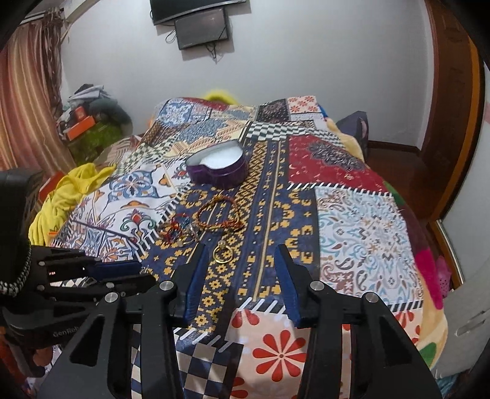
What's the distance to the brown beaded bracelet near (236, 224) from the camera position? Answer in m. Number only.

0.204

